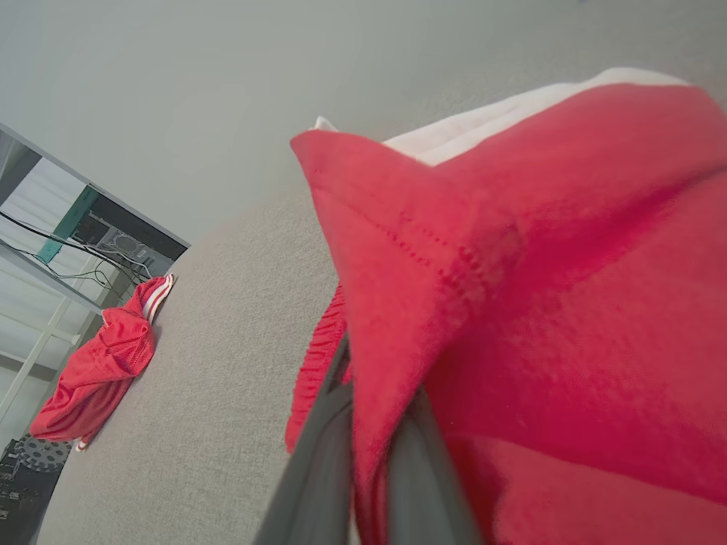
Estimate the distance between the camera and point x=21, y=374. Use mm. Leave out the unit. -> 1882
I'd like the distance from the camera to point x=272, y=118. Use mm. Leave out the unit. -> 666
How much depth separates point x=409, y=428 from point x=185, y=116, in mm? Leave out the unit. -> 623
